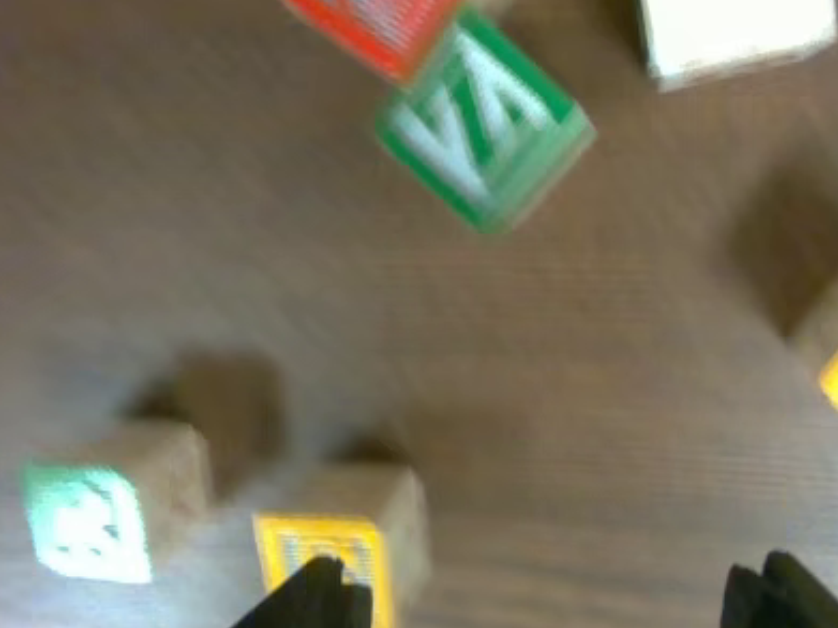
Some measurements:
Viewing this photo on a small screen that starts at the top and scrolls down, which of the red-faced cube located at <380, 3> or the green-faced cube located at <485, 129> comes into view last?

the green-faced cube

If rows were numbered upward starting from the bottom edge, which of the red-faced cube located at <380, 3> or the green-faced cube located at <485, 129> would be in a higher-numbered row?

the red-faced cube

